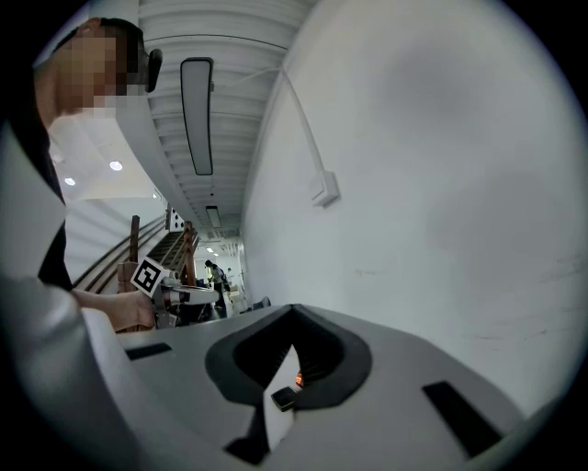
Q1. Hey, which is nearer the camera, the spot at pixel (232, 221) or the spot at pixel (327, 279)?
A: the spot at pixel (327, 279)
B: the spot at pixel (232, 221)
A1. A

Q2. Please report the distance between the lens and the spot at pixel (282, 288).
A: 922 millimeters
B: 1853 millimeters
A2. A

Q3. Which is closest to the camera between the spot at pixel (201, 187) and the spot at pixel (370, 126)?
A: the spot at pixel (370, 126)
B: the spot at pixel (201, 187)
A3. A

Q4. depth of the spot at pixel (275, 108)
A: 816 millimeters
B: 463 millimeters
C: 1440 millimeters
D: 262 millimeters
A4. A

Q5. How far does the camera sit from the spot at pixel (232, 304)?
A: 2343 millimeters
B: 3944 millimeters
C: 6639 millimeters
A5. B

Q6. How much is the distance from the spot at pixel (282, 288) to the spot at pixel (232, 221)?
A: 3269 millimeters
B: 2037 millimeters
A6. A

